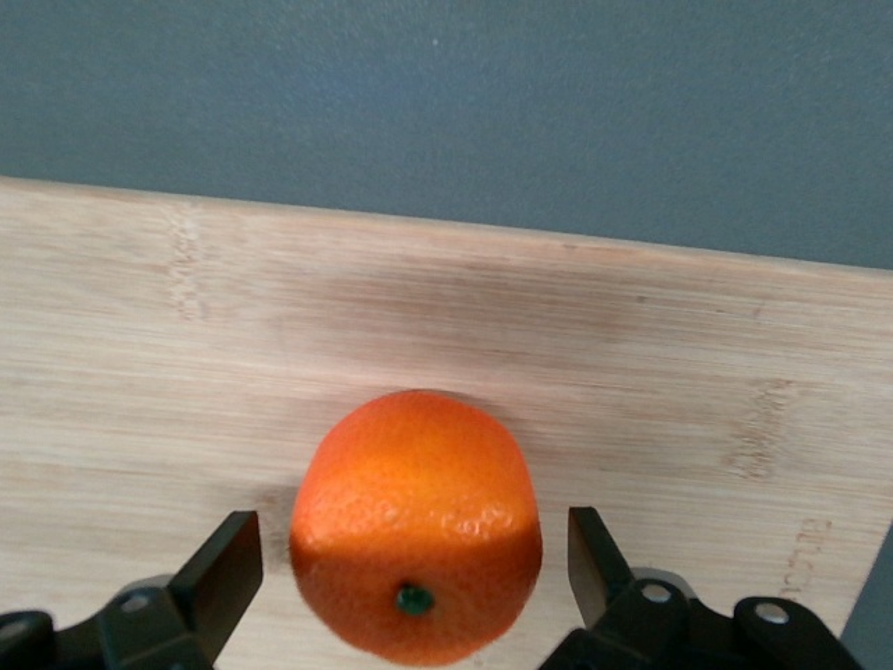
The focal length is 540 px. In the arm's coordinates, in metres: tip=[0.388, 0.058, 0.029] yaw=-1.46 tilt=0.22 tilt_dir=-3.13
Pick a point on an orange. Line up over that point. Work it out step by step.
Orange: at (416, 543)
Going straight down, the gripper lands at: (416, 545)
Offset right in the image ≈ 0.004 m
Offset up in the image ≈ 0.026 m
Image right, in the arm's axes = (cos(yaw), sin(yaw)) = (cos(-1.46), sin(-1.46)) = (0.111, -0.994)
Image up, in the arm's axes = (-sin(yaw), cos(yaw)) = (0.994, 0.111)
Move = offset right × image right + offset up × image up = 0.004 × (0.111, -0.994) + 0.026 × (0.994, 0.111) = (0.026, -0.001) m
Target = tip + move = (0.388, 0.058) + (0.026, -0.001) = (0.414, 0.057) m
Distance to move = √(0.026² + (-0.001)²) = 0.026 m
Lined up already (within 0.02 m)? 0.026 ≥ 0.02, so no
